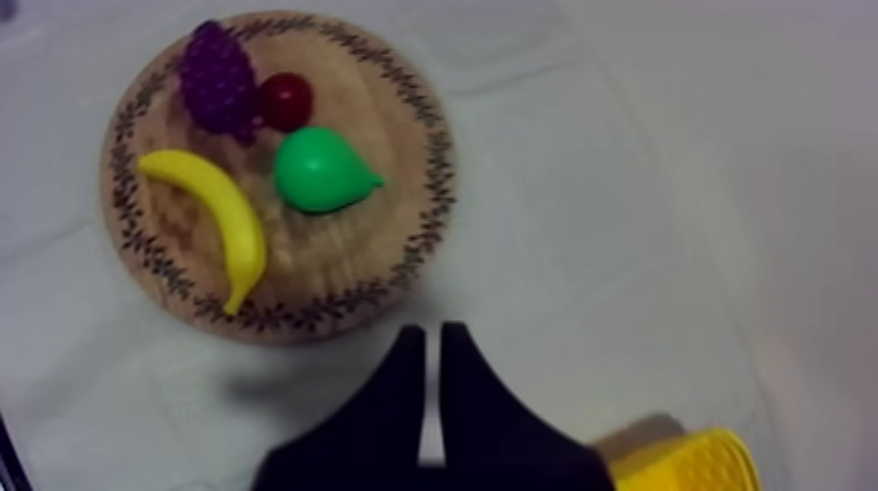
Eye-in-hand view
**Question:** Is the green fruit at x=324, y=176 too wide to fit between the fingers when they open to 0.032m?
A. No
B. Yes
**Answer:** B

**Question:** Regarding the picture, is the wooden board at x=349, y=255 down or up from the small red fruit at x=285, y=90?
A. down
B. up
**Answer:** A

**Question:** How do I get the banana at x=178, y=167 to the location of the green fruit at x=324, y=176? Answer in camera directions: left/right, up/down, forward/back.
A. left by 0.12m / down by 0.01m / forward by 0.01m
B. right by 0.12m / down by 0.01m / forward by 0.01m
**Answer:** B

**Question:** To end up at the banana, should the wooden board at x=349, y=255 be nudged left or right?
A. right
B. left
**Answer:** B

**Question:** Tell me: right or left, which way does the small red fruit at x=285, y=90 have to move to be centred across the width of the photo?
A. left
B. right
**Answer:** B

